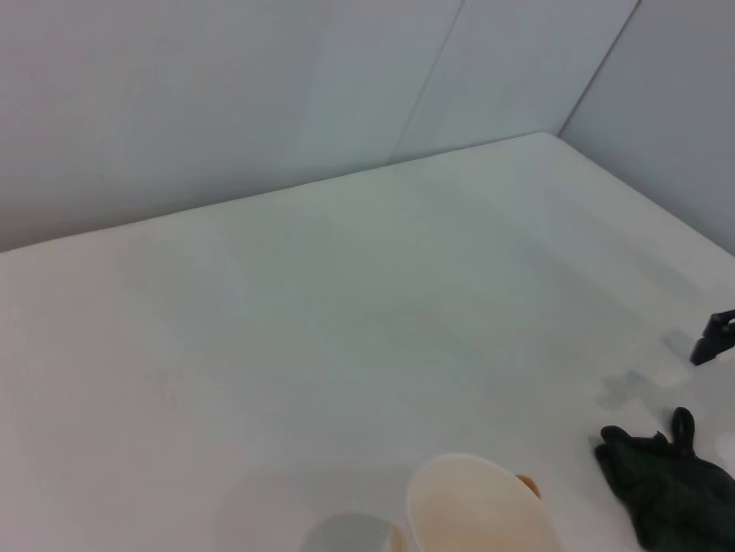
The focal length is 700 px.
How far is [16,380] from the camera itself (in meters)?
0.349

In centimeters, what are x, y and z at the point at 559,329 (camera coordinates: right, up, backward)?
(16.4, -4.1, -57.7)

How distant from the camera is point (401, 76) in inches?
23.87

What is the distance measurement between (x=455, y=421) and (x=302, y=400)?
0.335 feet

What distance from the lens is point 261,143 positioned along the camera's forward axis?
1.758ft

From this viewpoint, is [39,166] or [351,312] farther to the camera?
[351,312]

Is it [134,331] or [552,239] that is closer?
[134,331]

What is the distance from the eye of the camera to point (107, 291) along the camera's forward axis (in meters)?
0.416

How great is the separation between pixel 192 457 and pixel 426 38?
0.404 meters

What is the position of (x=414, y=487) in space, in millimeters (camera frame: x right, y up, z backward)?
(22, -86, -293)

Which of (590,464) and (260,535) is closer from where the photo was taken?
(260,535)

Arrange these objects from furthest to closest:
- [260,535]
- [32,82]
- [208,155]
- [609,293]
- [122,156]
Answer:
[609,293] > [208,155] > [122,156] > [32,82] > [260,535]

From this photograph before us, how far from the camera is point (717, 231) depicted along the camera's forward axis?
2.845ft

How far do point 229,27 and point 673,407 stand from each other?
0.431 metres

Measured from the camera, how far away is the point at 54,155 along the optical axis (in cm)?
41.5

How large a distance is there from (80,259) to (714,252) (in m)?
0.722

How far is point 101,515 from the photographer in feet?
1.027

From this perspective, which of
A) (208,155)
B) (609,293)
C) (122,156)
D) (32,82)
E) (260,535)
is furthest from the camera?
(609,293)

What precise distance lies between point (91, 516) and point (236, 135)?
0.953 feet

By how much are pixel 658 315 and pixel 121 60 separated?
0.514 m

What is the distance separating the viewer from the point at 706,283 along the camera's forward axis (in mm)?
763

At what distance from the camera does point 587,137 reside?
0.943 meters

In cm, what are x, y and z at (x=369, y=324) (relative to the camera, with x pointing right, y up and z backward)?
(0.6, -3.2, -48.6)
